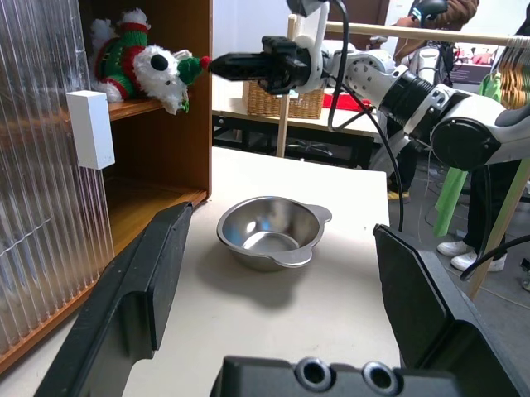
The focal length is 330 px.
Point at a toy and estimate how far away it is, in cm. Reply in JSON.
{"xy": [129, 68], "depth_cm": 33.6}
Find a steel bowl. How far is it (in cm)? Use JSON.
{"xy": [271, 233], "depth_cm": 43.6}
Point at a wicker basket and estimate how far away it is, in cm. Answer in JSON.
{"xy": [260, 107], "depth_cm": 120.8}
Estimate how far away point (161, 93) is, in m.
0.346
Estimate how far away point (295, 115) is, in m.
1.223
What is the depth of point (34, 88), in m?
0.204
